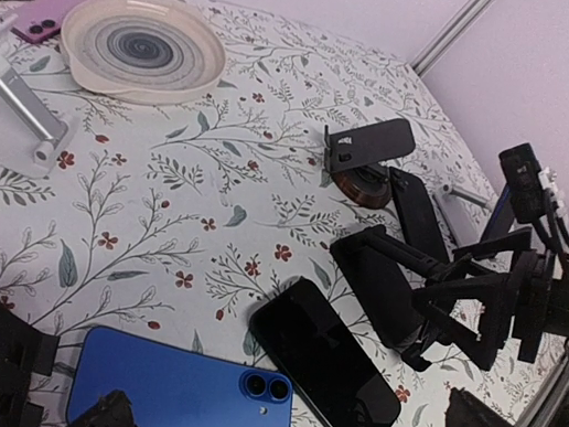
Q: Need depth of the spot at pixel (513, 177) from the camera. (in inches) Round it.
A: roughly 9 inches
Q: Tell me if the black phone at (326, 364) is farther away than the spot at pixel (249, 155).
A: no
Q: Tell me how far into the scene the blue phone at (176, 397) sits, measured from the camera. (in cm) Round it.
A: roughly 21 centimeters
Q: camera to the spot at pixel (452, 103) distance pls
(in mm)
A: roughly 775 millimeters
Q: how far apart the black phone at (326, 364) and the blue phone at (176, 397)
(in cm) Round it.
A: roughly 12 centimeters
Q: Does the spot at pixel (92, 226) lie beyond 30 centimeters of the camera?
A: no
